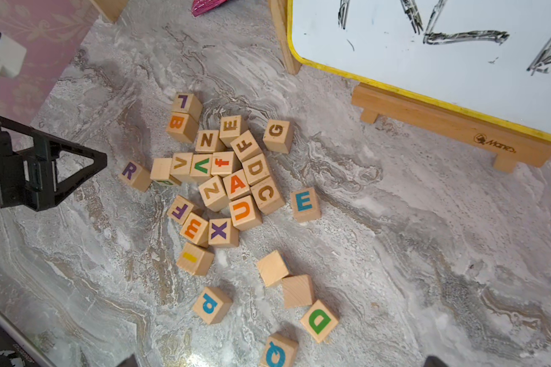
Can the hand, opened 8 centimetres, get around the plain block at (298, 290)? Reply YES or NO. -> YES.
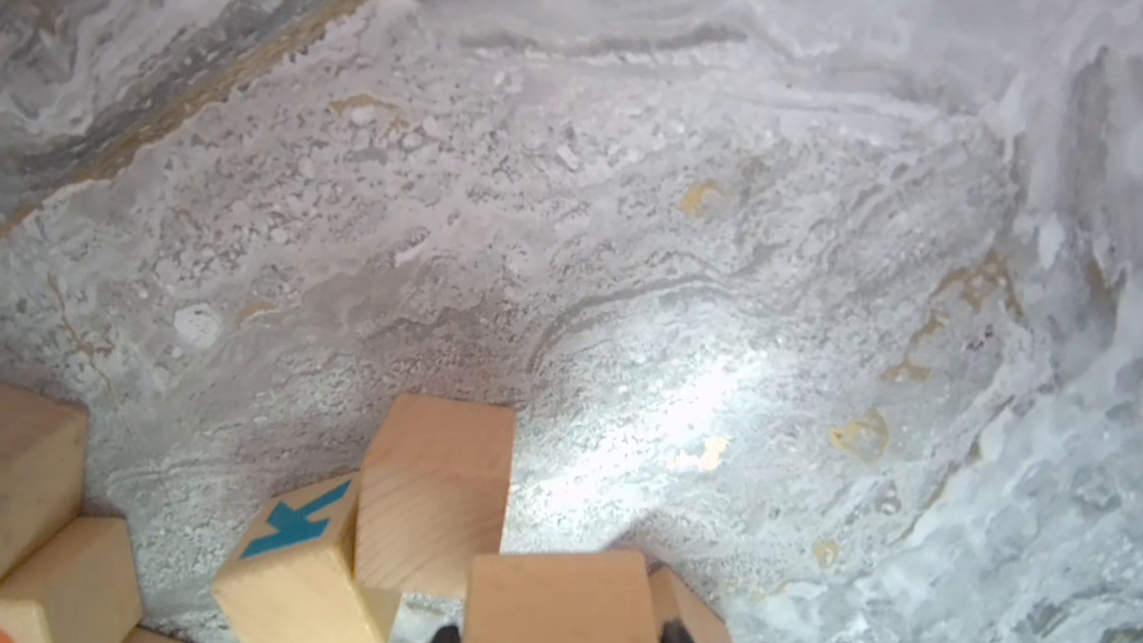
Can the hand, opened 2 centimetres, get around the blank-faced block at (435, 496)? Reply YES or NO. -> NO.
